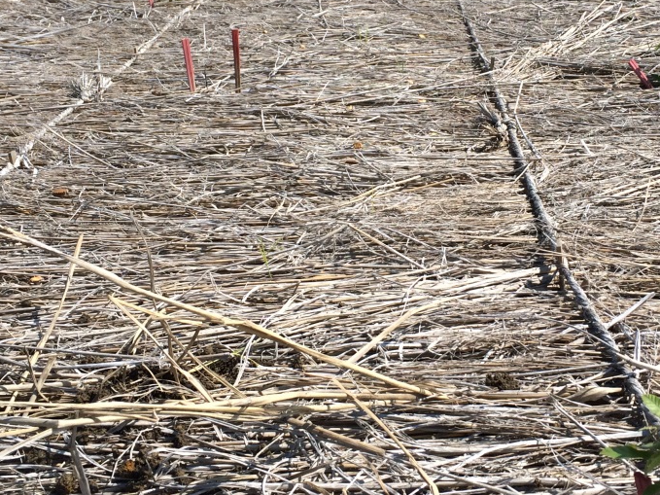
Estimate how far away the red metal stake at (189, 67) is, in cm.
367.8
